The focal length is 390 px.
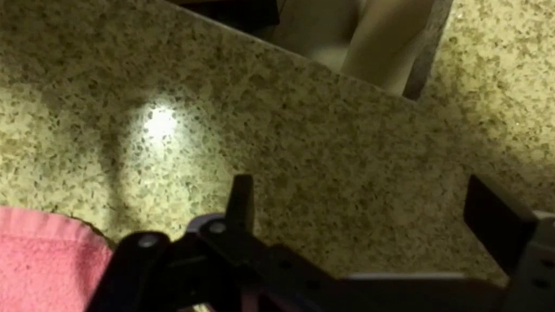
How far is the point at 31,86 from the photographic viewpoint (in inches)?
8.02

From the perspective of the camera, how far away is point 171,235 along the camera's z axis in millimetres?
203

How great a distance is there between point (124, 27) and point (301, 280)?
0.177m

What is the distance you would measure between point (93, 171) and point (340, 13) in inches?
39.09

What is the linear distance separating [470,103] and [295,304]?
183mm

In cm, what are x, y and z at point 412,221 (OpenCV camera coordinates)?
(7.3, 3.5, 21.1)

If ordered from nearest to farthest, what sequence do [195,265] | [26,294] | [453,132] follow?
[195,265]
[26,294]
[453,132]

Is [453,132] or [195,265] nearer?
[195,265]

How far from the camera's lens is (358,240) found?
0.684 feet

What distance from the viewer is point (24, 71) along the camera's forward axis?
0.204m

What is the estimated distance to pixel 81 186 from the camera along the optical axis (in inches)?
7.94

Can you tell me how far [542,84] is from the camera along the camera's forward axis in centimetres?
22.2

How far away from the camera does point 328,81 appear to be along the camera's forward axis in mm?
214

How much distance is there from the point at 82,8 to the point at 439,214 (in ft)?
0.719

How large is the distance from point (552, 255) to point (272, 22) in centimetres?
96.3

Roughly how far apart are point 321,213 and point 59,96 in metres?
0.148

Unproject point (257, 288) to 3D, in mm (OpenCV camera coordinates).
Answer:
(-5, 30, 91)

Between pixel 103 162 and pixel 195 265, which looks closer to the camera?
pixel 195 265

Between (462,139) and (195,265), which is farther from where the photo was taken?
(462,139)

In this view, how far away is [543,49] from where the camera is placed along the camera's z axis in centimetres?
22.4

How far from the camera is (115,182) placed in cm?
20.3

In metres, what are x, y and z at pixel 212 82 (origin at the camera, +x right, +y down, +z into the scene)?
(-0.034, -0.039, 0.210)

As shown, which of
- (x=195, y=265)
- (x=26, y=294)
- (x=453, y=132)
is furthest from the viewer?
(x=453, y=132)
